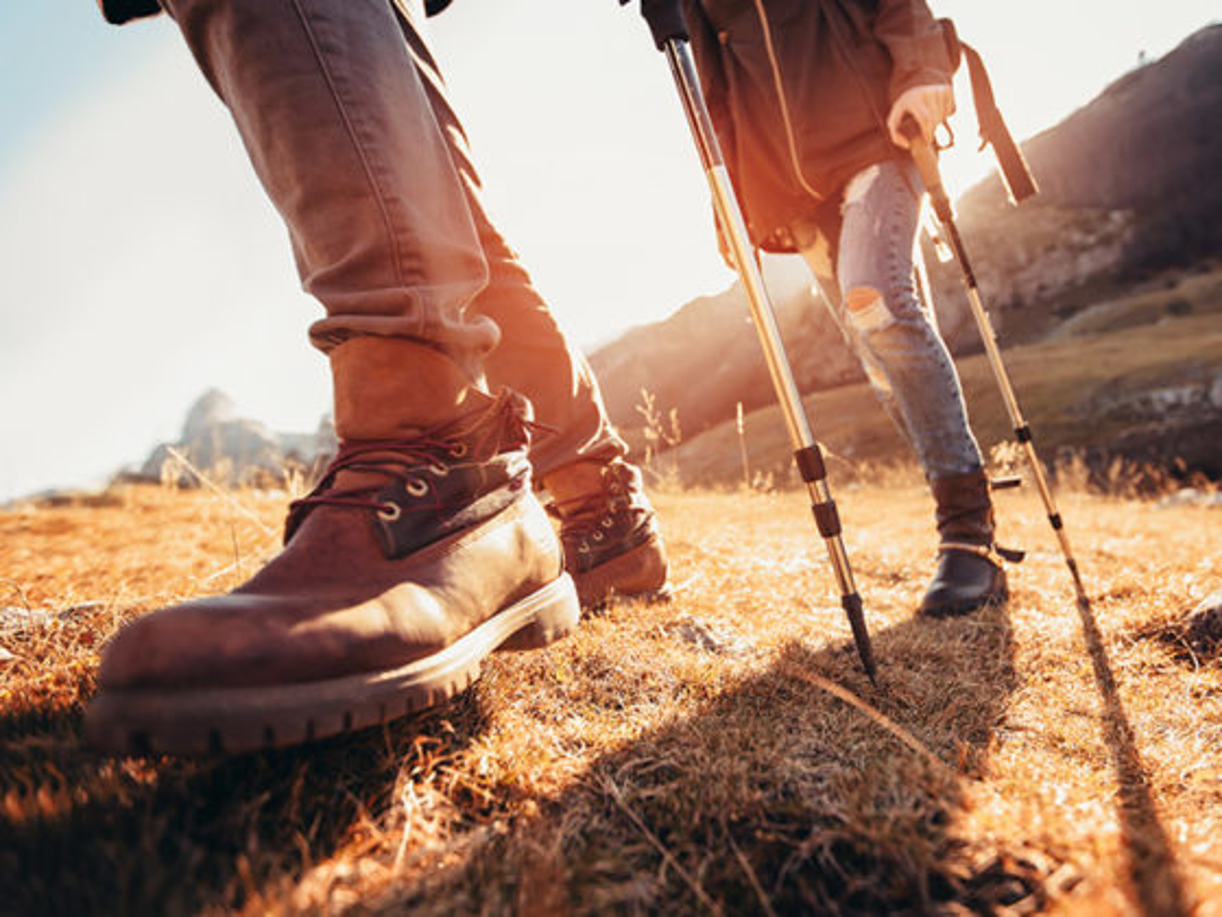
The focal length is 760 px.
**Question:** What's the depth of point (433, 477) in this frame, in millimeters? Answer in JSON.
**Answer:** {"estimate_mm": 517}

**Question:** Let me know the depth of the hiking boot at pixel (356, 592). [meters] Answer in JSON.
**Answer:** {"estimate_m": 0.452}

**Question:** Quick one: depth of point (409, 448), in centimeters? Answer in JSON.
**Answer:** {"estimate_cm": 51.6}

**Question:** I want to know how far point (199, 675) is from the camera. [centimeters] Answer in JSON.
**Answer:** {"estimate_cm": 37.7}

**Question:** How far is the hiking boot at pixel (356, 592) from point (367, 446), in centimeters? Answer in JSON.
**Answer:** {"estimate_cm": 10.9}

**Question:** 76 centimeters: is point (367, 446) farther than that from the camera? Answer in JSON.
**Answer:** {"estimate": false}

